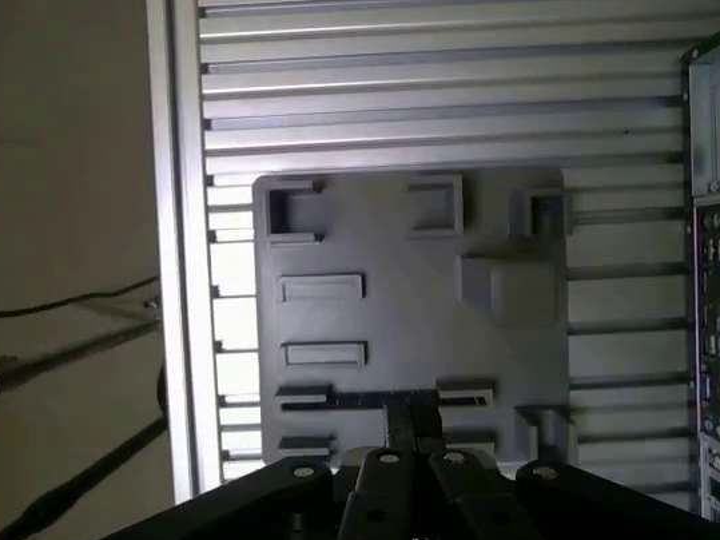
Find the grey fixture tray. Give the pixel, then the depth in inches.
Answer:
(408,255), 14.4 inches
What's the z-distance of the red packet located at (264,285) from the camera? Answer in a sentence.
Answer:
This image doesn't seem to have a red packet in it.
